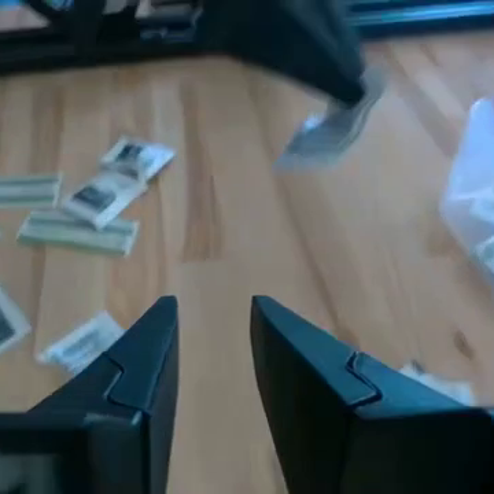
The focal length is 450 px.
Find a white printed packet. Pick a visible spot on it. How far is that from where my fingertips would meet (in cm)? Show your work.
Where the fingertips would meet: pixel (225, 320), depth ≈ 10.9 cm
White printed packet: pixel (78, 349), depth ≈ 27.4 cm
Ahead = object depth - fingertip depth = 27.4 - 10.9 = 16.5 cm
Right of the fingertips ≈ -7.3 cm
Down from the fingertips ≈ 4.6 cm
Total distance = √(ahead² + right² + down²) = √(16.5² + (-7.3)² + 4.6²) = 18.6 cm
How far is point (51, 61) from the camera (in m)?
0.48
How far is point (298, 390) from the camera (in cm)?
7.7
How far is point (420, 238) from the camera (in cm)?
31.6
